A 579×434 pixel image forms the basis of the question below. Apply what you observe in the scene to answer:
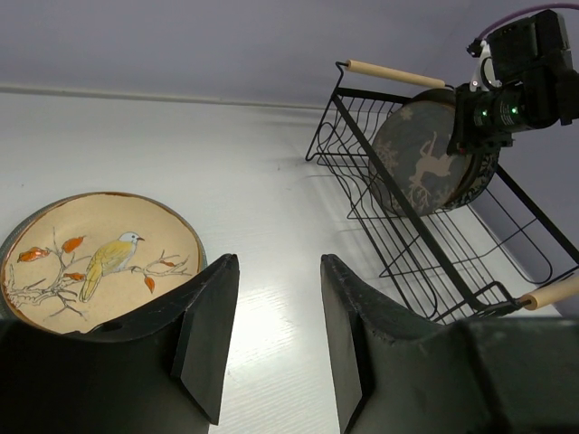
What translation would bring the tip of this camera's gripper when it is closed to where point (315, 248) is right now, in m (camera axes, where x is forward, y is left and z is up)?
(0.411, -0.042, -0.025)

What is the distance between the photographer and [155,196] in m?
0.506

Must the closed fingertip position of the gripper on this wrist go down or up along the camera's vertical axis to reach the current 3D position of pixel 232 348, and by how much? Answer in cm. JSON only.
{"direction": "down", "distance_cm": 13.0}

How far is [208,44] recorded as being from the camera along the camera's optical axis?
2.102ft

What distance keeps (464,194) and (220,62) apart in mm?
513

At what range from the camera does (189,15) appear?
0.588 m

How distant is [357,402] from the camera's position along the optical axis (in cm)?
7.0

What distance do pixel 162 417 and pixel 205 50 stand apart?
689 mm

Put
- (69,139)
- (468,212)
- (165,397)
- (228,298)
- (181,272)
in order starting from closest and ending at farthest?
1. (165,397)
2. (228,298)
3. (181,272)
4. (69,139)
5. (468,212)

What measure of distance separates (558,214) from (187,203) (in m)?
0.740

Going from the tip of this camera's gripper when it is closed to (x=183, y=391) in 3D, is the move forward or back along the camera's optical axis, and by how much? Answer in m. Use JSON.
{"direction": "back", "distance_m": 0.073}

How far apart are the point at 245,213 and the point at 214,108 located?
0.273 meters

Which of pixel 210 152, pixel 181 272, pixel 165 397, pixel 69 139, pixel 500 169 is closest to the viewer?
pixel 165 397

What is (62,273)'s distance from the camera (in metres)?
0.374

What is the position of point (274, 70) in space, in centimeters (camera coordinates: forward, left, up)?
(74.5, 3.7, 31.9)

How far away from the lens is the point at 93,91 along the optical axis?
0.602 m

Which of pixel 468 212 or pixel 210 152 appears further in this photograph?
pixel 468 212

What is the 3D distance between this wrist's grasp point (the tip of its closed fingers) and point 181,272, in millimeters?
303

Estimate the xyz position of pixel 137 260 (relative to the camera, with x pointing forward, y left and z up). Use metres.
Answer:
(0.414, 0.181, -0.046)

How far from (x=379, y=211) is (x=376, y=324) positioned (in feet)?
2.083

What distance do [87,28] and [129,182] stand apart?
0.841 feet

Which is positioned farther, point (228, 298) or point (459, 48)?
point (459, 48)

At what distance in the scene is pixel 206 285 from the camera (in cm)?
10.5

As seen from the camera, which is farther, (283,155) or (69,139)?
(283,155)

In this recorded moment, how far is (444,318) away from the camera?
1.864 ft

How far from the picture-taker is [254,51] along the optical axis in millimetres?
690

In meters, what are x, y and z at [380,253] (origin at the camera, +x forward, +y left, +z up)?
(0.607, -0.151, -0.054)
